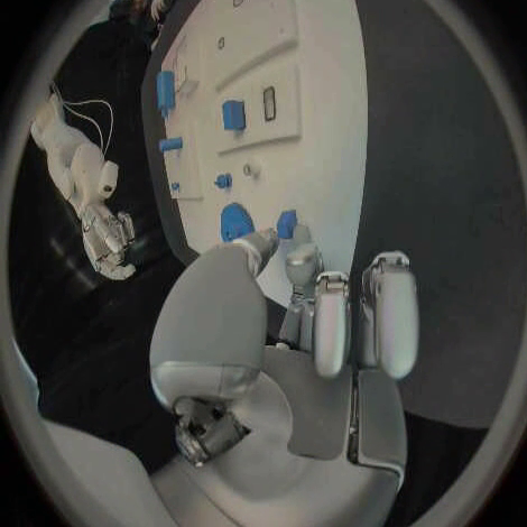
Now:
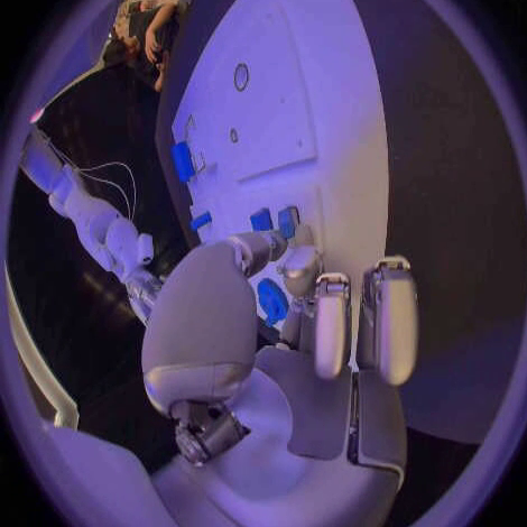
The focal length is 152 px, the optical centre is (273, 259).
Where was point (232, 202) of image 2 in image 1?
[207, 116]
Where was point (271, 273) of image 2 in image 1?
[238, 193]
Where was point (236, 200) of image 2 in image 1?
[210, 112]
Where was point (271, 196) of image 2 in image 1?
[248, 91]
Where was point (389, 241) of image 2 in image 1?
[375, 120]
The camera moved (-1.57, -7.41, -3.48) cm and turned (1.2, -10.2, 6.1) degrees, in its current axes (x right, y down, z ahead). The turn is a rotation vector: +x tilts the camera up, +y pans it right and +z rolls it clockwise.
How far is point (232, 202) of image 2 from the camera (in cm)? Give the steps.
Match in image 1: (207, 116)
Lens distortion: too large to triangulate
Depth by eye ≈ 21.0 cm
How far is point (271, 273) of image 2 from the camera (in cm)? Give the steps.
Match in image 1: (238, 193)
Lens distortion: too large to triangulate
Depth by eye ≈ 22.2 cm
